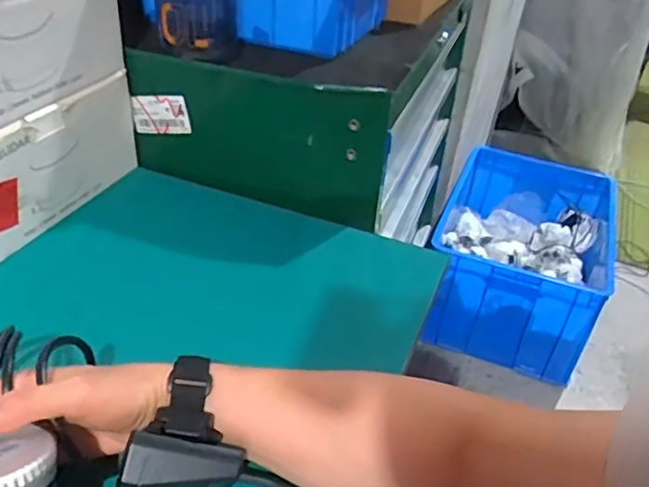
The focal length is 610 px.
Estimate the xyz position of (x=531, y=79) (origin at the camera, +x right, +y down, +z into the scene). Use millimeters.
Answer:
(717, -568, 2122)

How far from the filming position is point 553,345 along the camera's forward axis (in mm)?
1455

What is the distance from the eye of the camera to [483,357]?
154.7 cm

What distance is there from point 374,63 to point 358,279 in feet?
0.90

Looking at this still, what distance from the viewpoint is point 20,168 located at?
58.0 cm

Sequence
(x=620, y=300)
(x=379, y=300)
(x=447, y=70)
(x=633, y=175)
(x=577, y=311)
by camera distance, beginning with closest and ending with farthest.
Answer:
(x=379, y=300), (x=447, y=70), (x=577, y=311), (x=620, y=300), (x=633, y=175)

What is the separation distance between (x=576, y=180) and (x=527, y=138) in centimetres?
73.1

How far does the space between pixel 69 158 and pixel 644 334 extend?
1607 millimetres

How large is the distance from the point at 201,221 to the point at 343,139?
178 mm

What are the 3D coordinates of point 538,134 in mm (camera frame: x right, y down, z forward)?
(827, -421, 2362)

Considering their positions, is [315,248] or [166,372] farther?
[315,248]

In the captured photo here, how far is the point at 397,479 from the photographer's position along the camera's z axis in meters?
0.39

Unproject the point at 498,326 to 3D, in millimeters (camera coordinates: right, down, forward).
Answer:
(419, 200, 1478)

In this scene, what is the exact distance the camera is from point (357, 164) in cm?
69.8

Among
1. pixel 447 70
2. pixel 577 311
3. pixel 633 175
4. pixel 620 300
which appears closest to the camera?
pixel 447 70

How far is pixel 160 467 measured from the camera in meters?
0.36

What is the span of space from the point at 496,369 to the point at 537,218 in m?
0.52

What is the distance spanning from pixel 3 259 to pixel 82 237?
0.08 metres

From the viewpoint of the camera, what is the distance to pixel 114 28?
650mm

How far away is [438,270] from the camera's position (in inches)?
25.47

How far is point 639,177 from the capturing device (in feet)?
7.49

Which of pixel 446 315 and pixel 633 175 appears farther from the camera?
pixel 633 175

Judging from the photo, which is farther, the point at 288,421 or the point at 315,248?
the point at 315,248
